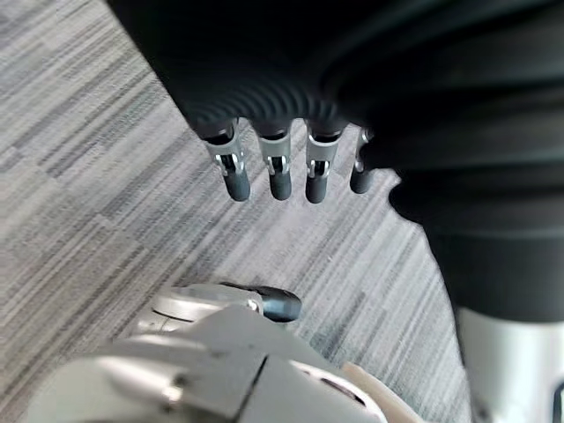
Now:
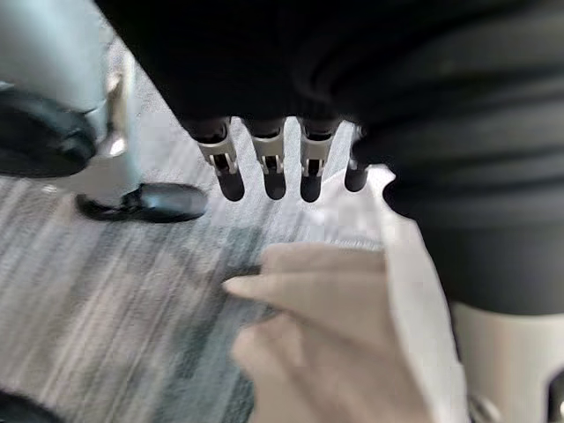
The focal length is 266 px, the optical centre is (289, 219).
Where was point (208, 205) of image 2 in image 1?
[301, 310]
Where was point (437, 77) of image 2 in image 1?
on the gripper
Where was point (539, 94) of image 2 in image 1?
on the gripper
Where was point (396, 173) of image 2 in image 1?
on the gripper
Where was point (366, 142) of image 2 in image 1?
on the gripper
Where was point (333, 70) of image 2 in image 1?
on the gripper
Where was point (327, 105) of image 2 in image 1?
on the gripper
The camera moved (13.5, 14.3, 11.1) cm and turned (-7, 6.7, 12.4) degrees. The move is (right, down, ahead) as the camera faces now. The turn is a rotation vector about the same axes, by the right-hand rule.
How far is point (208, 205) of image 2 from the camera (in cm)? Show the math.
Match in image 1: (301, 310)
Lens distortion: small
With the camera's turn undone = (301, 310) rotated by (7, -6.7, -12.4) degrees = (285, 274)
Disparity in x = 285 - 208 = 77 px
Pixels from centre = 285 - 289 = -4 px
Depth = (focal length × move right - pixels from centre × move ahead) / disparity = (266 × 13.5 - (-4) × 11.1) / 77 = (3591 - (-44.4)) / 77 = 3635.4 / 77 = 47.2 cm
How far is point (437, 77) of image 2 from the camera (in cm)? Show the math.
Match in image 1: it moves with the camera, so can't triangulate
Depth by eye ≈ 4.9 cm
